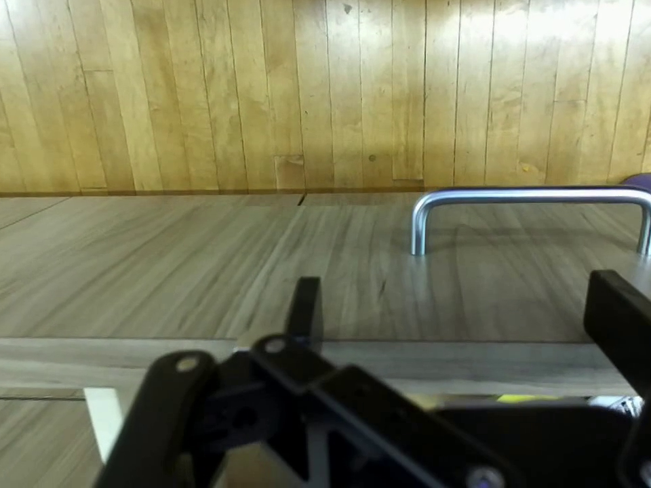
Quick one: depth of point (605, 309)?
Answer: 14 cm.
Depth-wise, which is further back, point (352, 55) or point (13, 184)?
Answer: Point (13, 184).
depth of point (95, 172)
Answer: 94 cm.
How far into the scene is point (25, 23), counting from the camera?
Answer: 85 cm.
